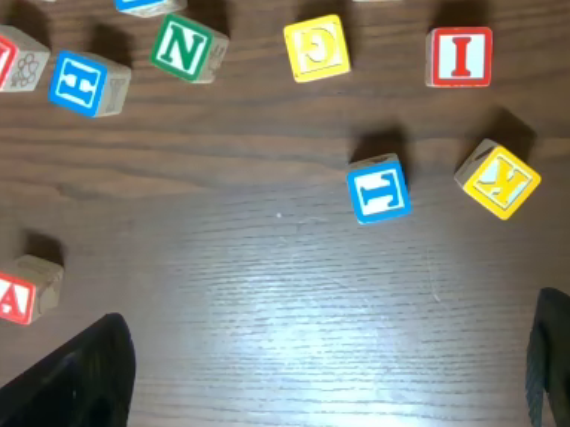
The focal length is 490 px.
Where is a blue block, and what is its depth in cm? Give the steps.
Pixel: (375, 182)
Edges: (372, 166), (385, 219)
Size in pixels = √((385 - 372)² + (219 - 166)²) = 55 px
True size ≈ 3.1 cm
Depth = focal length · true size / size in pixels = 490 · 3.1 / 55 = 27.6 cm
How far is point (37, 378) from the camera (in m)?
0.069
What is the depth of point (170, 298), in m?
0.322
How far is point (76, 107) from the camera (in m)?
0.273
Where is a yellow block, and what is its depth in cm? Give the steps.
Pixel: (316, 45)
Edges: (310, 20), (324, 77)
Size in pixels = √((324 - 310)² + (77 - 20)²) = 59 px
True size ≈ 3.1 cm
Depth = focal length · true size / size in pixels = 490 · 3.1 / 59 = 25.7 cm
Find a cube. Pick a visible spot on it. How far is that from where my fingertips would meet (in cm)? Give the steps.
Where the fingertips would meet: pixel (315, 341), depth ≈ 9.5 cm
Cube: pixel (494, 176), depth ≈ 25.6 cm
Ahead = object depth - fingertip depth = 25.6 - 9.5 = 16.1 cm
Right of the fingertips ≈ 9.5 cm
Down from the fingertips ≈ -2.9 cm
Straight-line distance = √(ahead² + right² + down²) = √(16.1² + 9.5² + (-2.9)²) = 18.9 cm
